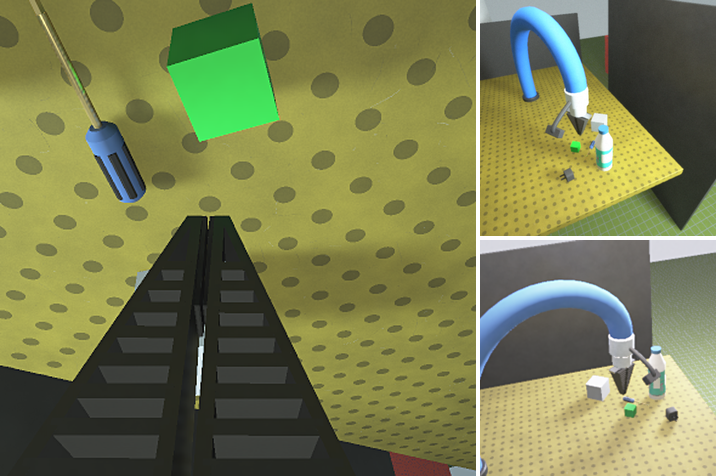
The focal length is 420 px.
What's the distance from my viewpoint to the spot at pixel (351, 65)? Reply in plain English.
Roughly 16.0 cm from the viewpoint.
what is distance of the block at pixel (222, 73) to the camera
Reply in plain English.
Approximately 13.0 cm.
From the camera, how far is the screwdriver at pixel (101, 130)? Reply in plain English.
The depth is 16.5 cm.
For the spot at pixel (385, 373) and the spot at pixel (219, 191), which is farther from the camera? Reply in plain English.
I'd go with the spot at pixel (385, 373).
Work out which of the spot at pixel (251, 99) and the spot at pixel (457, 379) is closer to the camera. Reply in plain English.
The spot at pixel (251, 99), it seems.
